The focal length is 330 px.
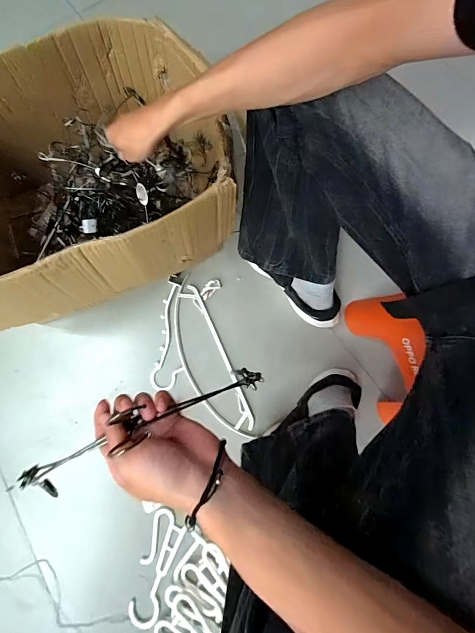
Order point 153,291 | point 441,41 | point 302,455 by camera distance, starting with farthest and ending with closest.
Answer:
point 153,291
point 302,455
point 441,41

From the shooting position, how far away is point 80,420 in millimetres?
750

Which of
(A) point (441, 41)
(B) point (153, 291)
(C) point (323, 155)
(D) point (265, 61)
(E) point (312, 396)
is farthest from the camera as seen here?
(B) point (153, 291)

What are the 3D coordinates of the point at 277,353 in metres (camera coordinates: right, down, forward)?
(0.086, 0.067, 0.840)

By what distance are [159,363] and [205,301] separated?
0.177 meters

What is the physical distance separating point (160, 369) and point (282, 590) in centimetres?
53.2

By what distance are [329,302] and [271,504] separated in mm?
489

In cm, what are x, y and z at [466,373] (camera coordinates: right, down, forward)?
(24.7, 4.9, 43.4)

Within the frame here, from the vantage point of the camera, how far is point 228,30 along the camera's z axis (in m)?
1.239

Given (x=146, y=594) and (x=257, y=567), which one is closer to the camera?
(x=257, y=567)

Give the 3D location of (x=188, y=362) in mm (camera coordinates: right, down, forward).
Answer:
(-119, 90, 787)

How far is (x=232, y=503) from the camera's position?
306 millimetres

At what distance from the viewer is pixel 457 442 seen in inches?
16.63

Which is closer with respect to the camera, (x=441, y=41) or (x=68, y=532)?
(x=441, y=41)

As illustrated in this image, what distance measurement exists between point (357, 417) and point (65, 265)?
2.203 ft

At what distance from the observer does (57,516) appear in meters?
0.751

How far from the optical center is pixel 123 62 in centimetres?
56.2

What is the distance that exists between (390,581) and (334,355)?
1.782 ft

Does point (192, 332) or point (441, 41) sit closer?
point (441, 41)

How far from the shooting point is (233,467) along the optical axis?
331 mm

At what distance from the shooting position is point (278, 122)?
1.324ft

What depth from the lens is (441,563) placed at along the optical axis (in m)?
0.385

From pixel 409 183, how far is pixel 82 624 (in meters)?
0.942
